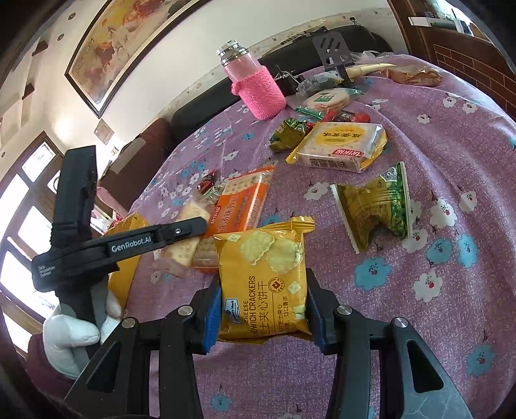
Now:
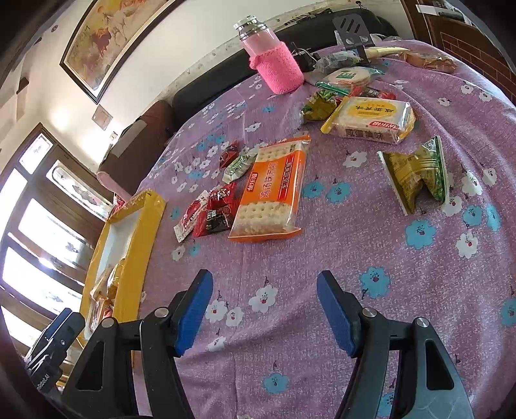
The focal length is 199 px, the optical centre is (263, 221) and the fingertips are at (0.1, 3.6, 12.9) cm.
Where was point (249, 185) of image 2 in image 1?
[212, 218]
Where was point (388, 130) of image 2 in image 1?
[350, 158]
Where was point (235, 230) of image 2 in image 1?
[196, 261]
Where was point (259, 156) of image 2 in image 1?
[226, 189]
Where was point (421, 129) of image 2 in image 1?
[392, 153]
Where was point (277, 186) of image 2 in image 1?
[233, 220]
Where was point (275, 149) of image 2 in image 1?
[240, 181]
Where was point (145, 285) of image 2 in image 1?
[127, 303]
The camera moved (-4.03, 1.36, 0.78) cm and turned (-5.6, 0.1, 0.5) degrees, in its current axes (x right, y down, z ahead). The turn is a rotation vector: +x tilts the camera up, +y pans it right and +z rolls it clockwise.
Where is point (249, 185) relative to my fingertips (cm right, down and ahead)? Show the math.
In image 1: (212, 218)
Lens distortion: small
With the camera's turn undone = (212, 218) rotated by (5.6, -0.1, -0.5) degrees = (211, 199)
Disparity in x = 211 - 249 = -38 px
Pixels from centre = 211 - 263 = -52 px
Depth = (focal length * move right - pixels from centre * move ahead) / disparity = (199 * (-4.03) - (-52) * 0.78) / (-38) = (-801.97 - (-40.56)) / (-38) = -761.41 / (-38) = 20.0 cm
Right of the camera = (x - centre x) * depth / focal length = (249 - 263) * 20.0 / 199 = -1.4 cm
Down from the camera = (y - centre y) * depth / focal length = (185 - 221) * 20.0 / 199 = -3.6 cm
From the fingertips = (right, down, depth) - fingertips = (-1.4, -3.6, 20.0) - (0.1, 3.6, 12.9) = (-1.5, -7.2, 7.1) cm
If I closed now, would that point be between the fingertips? no
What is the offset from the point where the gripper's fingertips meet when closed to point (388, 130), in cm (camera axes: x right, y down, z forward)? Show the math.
In image 1: (350, 158)
Lens distortion: too large to triangulate
Depth ~ 14.6 cm
Right of the camera ~ 11.8 cm
Down from the camera ~ -8.6 cm
From the fingertips = (right, down, depth) - fingertips = (11.8, -8.6, 14.6) - (0.1, 3.6, 12.9) = (11.7, -12.2, 1.7) cm
If I closed now, would that point be between the fingertips? no
